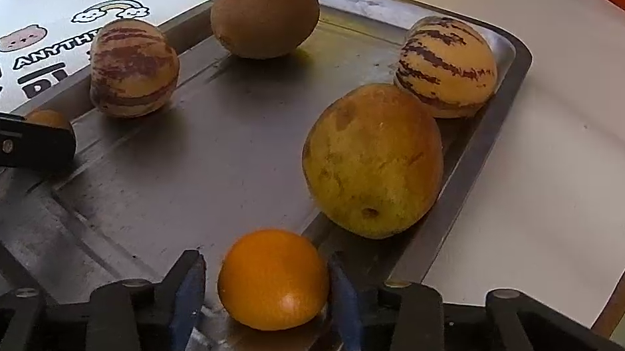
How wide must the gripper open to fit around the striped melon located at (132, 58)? A grasp on the striped melon located at (132, 58) requires a jaw opening of about 4.3 centimetres.
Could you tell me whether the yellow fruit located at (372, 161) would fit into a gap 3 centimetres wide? Nope
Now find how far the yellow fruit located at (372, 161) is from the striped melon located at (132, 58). The 3D distance between the striped melon located at (132, 58) and the yellow fruit located at (372, 161) comes to 12.5 centimetres.
